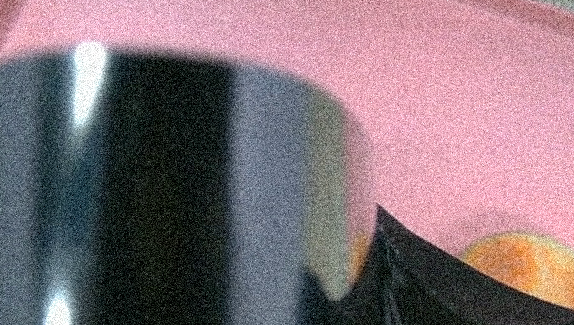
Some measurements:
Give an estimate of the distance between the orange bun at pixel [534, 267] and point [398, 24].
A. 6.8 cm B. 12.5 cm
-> B
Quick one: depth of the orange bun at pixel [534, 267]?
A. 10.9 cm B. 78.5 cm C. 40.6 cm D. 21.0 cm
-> D
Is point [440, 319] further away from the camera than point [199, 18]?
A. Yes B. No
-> B
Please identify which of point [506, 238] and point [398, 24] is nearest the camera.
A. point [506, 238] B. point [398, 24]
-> A
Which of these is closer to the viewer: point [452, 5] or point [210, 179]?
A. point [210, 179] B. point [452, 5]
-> A
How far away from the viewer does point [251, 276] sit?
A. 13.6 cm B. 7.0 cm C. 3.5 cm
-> B
